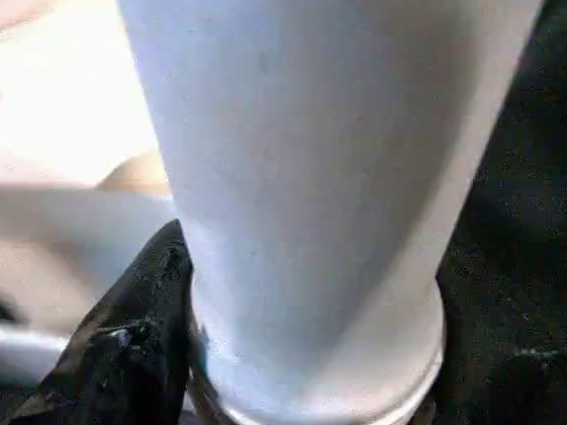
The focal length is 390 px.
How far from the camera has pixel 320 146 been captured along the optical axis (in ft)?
0.139

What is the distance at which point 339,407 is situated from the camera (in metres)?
0.074

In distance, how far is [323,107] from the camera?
0.130ft

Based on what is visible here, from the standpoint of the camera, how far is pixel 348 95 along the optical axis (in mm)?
39

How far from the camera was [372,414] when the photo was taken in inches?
2.92

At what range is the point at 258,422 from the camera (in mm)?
78
